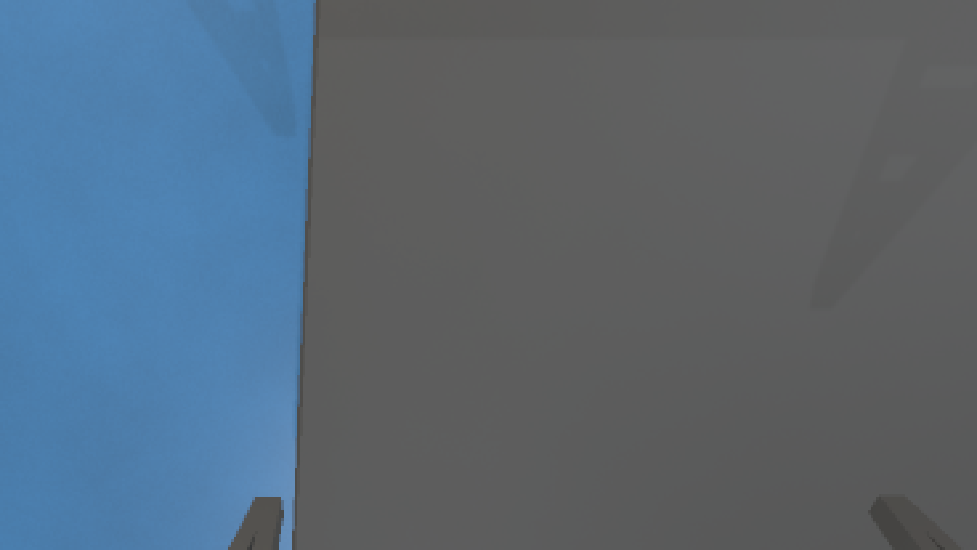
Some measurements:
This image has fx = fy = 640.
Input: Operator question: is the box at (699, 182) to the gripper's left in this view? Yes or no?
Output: No
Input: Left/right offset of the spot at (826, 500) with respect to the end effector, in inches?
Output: Right by 2.2 in
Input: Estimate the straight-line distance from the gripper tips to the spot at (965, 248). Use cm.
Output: 8.4 cm
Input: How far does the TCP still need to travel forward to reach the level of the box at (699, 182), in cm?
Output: 3.8 cm
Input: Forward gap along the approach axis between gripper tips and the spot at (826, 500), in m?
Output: 0.019 m
